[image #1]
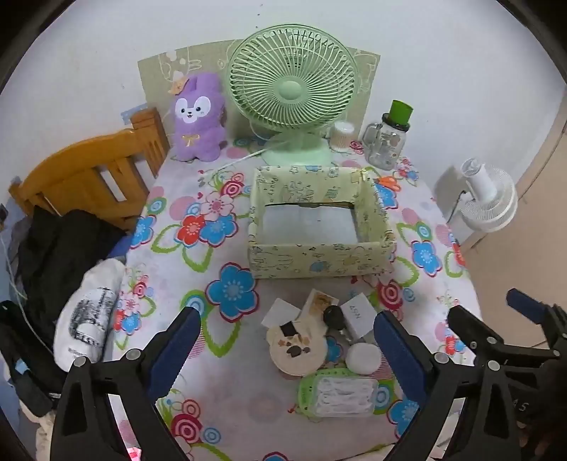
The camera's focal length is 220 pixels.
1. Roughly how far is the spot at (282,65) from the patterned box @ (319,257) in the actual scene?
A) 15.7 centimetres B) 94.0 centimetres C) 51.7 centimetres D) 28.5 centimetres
D
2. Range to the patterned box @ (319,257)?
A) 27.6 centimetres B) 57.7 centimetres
A
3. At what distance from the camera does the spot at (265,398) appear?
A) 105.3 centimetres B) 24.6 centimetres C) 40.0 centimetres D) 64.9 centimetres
B
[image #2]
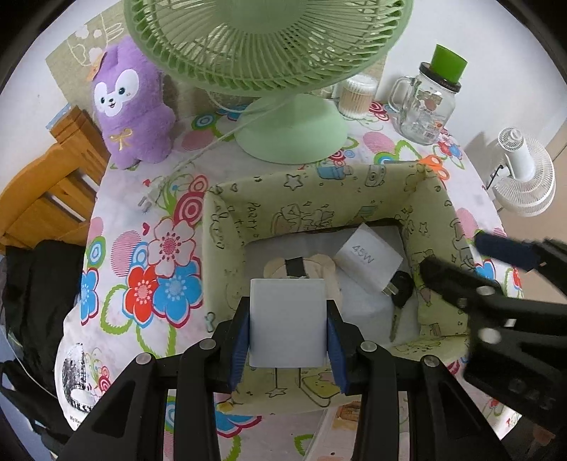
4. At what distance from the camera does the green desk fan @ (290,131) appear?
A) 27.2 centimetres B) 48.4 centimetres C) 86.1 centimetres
A
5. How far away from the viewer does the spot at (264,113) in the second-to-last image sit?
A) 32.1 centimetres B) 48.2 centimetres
A
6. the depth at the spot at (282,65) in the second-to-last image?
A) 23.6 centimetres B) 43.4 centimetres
A
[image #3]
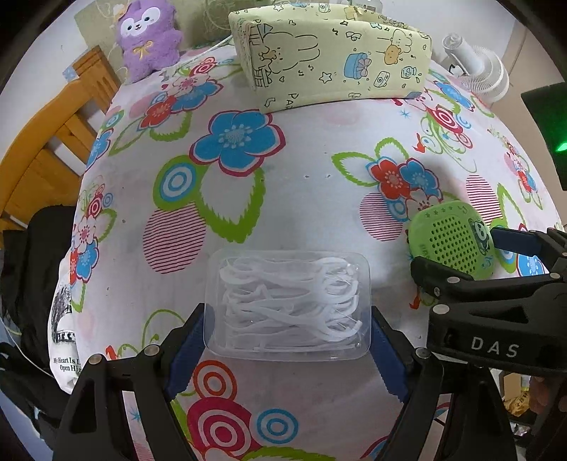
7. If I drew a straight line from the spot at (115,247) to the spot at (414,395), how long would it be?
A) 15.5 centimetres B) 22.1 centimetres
B
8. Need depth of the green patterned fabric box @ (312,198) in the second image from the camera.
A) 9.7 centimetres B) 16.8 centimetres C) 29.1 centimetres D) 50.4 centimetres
B
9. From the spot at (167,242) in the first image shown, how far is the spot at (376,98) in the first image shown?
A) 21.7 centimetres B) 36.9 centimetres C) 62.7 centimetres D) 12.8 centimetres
C
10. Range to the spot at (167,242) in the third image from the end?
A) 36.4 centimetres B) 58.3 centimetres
A
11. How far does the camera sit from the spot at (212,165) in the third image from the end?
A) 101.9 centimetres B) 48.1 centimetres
B
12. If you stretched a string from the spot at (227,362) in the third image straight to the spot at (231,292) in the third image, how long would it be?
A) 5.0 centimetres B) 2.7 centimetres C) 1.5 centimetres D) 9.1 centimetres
A
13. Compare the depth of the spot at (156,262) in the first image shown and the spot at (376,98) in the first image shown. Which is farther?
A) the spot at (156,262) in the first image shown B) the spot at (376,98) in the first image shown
B
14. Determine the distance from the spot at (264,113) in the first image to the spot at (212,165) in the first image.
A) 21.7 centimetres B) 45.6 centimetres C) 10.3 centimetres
A
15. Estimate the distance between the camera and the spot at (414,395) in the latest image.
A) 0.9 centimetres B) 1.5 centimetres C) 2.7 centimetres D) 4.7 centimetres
D
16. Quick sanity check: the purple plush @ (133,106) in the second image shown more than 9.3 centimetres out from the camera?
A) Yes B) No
A
